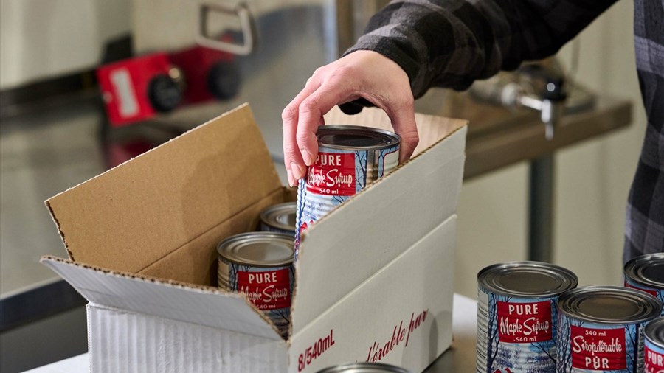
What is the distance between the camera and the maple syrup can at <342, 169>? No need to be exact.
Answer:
It's 46 in away.
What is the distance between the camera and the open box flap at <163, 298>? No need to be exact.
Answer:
It's 43 in away.
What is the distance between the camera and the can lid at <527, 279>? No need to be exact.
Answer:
It's 47 in away.
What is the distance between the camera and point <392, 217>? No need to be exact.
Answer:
It's 46 in away.
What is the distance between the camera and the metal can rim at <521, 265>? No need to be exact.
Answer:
It's 48 in away.
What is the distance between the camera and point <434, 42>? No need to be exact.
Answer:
It's 56 in away.
